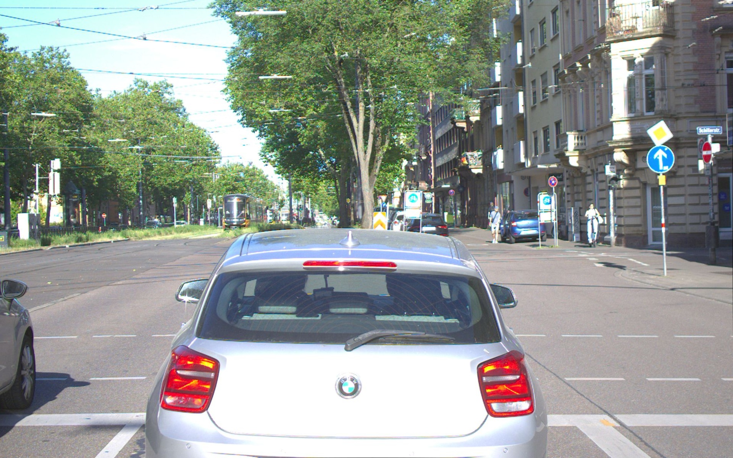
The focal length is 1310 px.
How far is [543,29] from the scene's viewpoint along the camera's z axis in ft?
236

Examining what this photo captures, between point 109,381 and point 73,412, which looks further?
point 109,381

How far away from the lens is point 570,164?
61.8 metres

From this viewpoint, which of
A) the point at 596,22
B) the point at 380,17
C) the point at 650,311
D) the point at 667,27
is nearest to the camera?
the point at 650,311

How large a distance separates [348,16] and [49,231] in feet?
63.0

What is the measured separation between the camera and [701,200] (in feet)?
156

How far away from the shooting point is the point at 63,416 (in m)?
9.59

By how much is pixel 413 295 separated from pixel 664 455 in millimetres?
3197

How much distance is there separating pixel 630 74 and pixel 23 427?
41.7 meters

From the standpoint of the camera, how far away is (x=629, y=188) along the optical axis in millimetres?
49655

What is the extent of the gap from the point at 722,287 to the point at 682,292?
0.78 metres

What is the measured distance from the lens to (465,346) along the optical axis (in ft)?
16.8

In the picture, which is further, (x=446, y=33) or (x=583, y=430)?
(x=446, y=33)

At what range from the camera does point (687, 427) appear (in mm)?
9269

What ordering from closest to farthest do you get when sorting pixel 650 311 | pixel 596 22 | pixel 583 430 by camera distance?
pixel 583 430, pixel 650 311, pixel 596 22

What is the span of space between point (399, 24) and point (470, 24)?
445 centimetres

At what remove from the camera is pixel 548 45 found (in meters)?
69.7

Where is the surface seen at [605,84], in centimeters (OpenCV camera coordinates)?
(1025, -588, 5556)

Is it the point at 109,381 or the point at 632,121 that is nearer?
the point at 109,381

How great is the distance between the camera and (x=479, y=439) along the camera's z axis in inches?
201

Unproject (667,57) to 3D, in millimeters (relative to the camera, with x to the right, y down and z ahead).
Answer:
(10939, -6006, 47237)

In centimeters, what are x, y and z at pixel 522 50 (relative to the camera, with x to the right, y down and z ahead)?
(965, -1051, 7956)

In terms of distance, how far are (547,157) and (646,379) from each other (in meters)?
60.1
